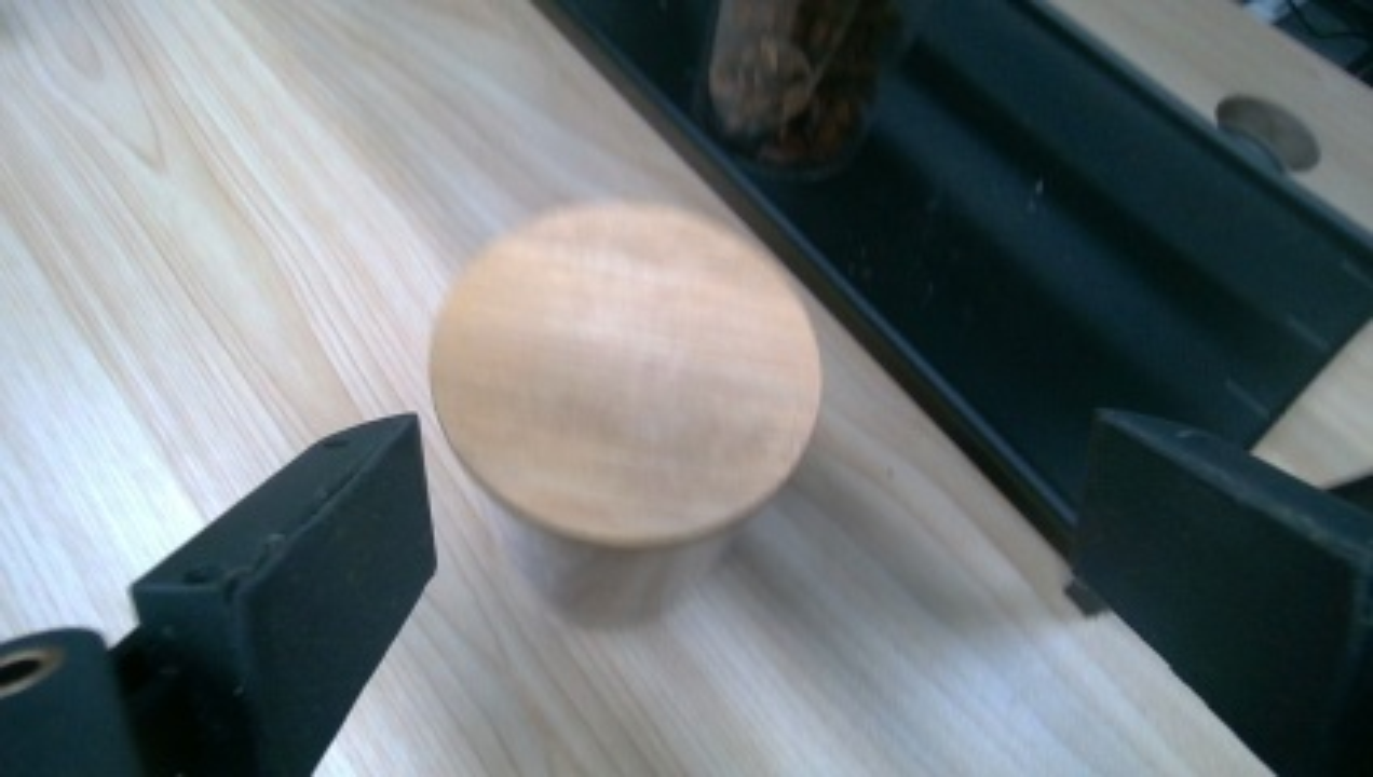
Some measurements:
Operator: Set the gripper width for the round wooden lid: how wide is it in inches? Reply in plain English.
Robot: I'd say 2.6 inches.
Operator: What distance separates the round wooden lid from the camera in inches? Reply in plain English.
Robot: Approximately 4.8 inches.
